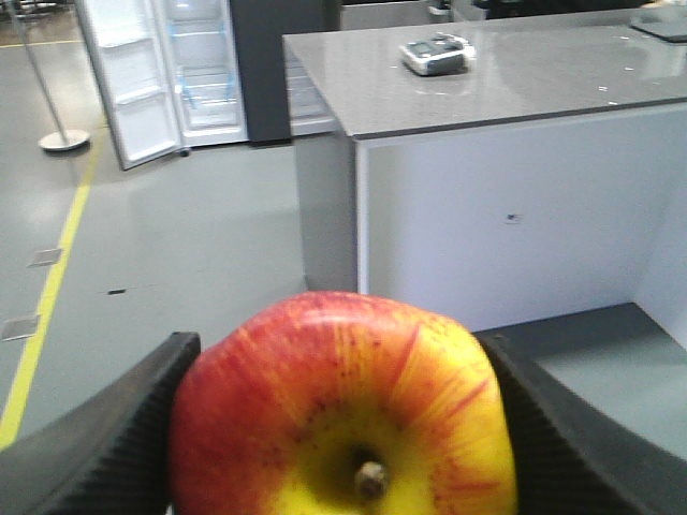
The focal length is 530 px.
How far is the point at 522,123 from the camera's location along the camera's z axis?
105.8 centimetres

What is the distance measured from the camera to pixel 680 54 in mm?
1360

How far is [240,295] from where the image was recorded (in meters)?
2.045

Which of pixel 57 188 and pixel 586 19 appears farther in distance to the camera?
pixel 57 188

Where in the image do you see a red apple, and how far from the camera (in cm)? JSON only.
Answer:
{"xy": [344, 408], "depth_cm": 9.8}

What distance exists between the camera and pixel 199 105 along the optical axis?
3090mm

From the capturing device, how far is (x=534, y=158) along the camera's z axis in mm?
1341

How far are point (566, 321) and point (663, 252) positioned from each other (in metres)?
0.381

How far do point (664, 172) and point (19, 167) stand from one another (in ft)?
10.284

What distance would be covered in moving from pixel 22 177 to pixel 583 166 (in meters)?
2.823

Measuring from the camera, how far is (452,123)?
3.379 feet

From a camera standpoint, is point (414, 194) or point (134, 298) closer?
point (414, 194)

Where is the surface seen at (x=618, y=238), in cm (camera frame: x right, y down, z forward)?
(87.4, -0.9, 168.7)

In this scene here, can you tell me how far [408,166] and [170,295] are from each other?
1288mm

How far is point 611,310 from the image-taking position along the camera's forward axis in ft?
6.218

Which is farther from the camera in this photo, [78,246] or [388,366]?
[78,246]

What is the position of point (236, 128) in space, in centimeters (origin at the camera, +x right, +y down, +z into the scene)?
(-61.9, -67.7, 319.0)

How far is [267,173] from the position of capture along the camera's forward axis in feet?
9.496
